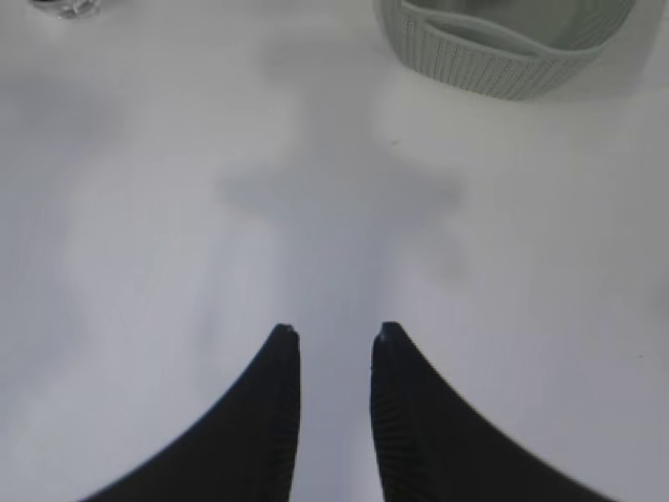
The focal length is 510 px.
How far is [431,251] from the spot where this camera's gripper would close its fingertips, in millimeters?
249

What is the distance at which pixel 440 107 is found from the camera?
1.255 feet

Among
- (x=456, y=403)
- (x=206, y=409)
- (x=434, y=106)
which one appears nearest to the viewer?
(x=456, y=403)

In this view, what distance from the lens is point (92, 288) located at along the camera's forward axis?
1.224ft

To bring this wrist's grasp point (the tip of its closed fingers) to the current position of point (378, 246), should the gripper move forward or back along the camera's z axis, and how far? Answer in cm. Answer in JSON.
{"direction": "forward", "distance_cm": 24.3}

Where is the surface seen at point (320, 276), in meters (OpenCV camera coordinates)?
(-0.011, 0.032, 0.362)

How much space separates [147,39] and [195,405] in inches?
11.20

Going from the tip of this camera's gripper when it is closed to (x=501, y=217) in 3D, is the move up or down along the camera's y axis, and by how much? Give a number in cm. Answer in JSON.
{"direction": "up", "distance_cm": 3.5}

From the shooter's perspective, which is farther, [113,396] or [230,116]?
[230,116]

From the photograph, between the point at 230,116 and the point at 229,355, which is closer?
the point at 229,355

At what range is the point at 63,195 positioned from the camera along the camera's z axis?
390 mm

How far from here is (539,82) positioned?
1.082ft

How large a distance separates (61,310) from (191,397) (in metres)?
0.116

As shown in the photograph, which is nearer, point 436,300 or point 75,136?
point 436,300

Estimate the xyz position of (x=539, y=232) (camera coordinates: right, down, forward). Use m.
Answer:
(0.141, 0.001, 0.358)

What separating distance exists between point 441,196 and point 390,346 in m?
0.277

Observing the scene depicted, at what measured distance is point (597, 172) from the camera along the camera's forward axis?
364 mm

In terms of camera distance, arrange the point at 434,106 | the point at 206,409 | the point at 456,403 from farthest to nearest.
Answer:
the point at 434,106, the point at 206,409, the point at 456,403

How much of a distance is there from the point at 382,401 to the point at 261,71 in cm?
34.4

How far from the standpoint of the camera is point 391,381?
0.299 feet

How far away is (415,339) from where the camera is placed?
0.348m

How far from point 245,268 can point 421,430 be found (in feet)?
0.993

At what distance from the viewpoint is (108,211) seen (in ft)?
1.262

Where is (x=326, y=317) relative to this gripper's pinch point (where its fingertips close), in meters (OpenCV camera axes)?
(-0.006, 0.034, 0.235)

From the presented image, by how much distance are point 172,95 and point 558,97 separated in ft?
0.953

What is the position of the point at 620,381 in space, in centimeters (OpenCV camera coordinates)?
(18.3, 9.7, 33.3)

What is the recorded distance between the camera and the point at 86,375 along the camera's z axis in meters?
0.360
